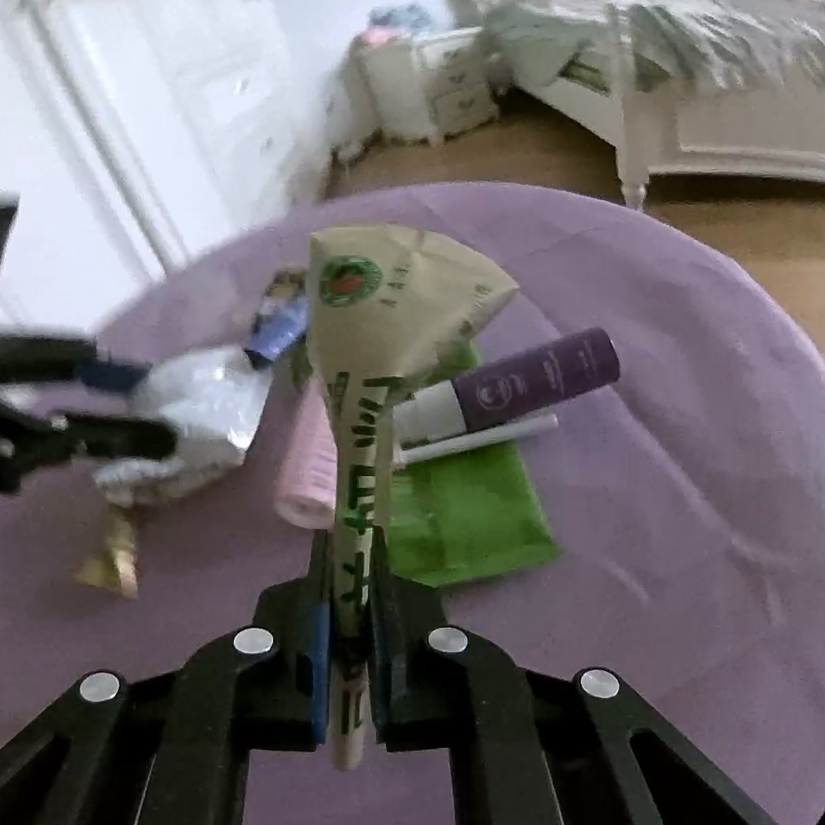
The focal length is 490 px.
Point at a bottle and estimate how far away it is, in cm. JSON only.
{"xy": [544, 376], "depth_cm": 19.2}
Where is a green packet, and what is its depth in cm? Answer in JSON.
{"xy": [465, 515], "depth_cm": 19.4}
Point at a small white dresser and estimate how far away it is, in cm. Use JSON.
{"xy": [430, 90], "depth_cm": 207.0}
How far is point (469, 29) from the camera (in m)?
1.99
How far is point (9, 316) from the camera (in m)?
0.56
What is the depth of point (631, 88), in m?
0.96
